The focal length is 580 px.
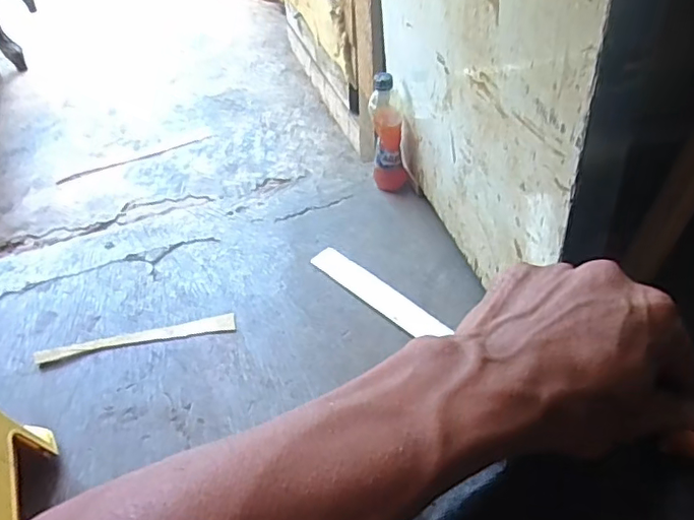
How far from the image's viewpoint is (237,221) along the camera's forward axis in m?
1.050

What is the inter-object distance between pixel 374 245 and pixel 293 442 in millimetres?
817

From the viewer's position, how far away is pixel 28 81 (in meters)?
1.690

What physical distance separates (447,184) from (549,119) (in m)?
0.339

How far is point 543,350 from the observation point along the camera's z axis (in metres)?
0.225

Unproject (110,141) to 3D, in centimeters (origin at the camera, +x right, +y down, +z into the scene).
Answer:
(-58.0, -29.1, 145.0)

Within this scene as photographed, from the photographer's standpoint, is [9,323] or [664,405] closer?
[664,405]

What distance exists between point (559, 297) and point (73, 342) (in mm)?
834

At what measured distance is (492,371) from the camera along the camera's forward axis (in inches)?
8.47

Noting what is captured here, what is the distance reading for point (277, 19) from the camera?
1876 mm

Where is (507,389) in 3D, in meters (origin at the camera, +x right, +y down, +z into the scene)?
(0.058, 0.047, 0.210)

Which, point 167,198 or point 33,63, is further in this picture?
point 33,63

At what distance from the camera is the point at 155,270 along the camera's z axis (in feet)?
3.232

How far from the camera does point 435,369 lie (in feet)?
0.709

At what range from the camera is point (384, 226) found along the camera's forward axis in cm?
101.8

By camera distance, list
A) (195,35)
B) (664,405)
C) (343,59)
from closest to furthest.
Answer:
(664,405)
(343,59)
(195,35)

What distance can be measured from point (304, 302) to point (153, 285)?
0.253m

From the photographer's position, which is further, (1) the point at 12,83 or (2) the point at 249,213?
(1) the point at 12,83

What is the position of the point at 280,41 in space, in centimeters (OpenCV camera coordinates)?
(-19.9, -66.2, 177.2)

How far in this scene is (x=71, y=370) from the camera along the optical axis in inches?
33.87

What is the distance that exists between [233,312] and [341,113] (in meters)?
0.679

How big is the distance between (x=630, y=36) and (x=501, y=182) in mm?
263

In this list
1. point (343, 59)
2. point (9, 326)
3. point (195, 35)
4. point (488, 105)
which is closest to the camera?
point (488, 105)
